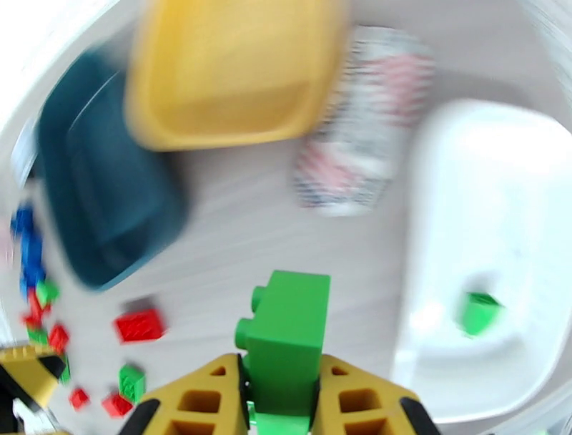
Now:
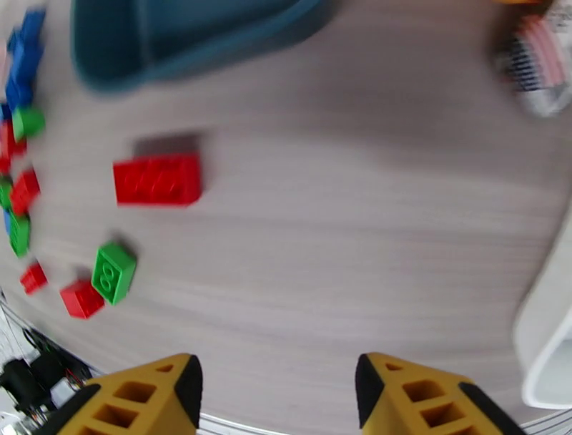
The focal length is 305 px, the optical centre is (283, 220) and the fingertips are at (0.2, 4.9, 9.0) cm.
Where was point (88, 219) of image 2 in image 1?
[107, 353]
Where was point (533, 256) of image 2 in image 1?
[390, 313]
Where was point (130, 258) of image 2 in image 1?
[139, 373]
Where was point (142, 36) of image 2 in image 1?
[102, 243]
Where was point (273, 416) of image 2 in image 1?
out of view
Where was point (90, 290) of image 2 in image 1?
[120, 398]
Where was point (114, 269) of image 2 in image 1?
[131, 381]
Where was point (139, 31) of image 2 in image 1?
[99, 244]
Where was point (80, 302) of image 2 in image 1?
[115, 407]
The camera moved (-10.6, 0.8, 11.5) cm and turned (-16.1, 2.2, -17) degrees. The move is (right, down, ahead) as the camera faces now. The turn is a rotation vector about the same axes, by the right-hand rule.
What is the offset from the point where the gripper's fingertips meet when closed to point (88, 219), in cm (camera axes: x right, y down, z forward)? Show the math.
In image 1: (107, 353)
Lens distortion: too large to triangulate
Depth by eye ≈ 23.9 cm
Right of the camera ≈ -18.4 cm
Down from the camera ≈ -0.1 cm
Offset = (right, down, depth) - fingertips = (-18.4, -0.1, 23.9) - (0.2, 4.9, 9.0) = (-18.6, -5.0, 14.9) cm
Between the fingers? no
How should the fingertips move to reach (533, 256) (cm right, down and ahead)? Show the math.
In image 1: (390, 313)
Lens distortion: too large to triangulate
Depth by eye ≈ 15.0 cm
Right of the camera ≈ 17.4 cm
Down from the camera ≈ 2.5 cm
Offset = (right, down, depth) - fingertips = (17.4, 2.5, 15.0) - (0.2, 4.9, 9.0) = (17.2, -2.4, 6.0) cm
Between the fingers? no
